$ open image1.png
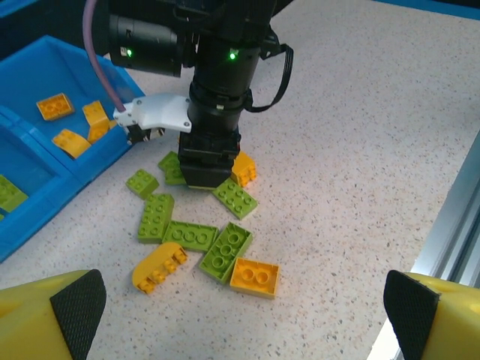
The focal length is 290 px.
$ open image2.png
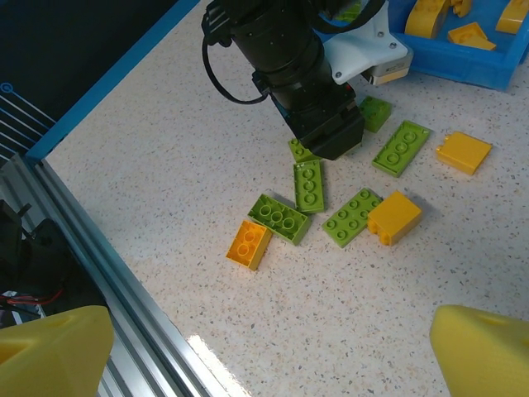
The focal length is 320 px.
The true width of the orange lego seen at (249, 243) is 4 cm.
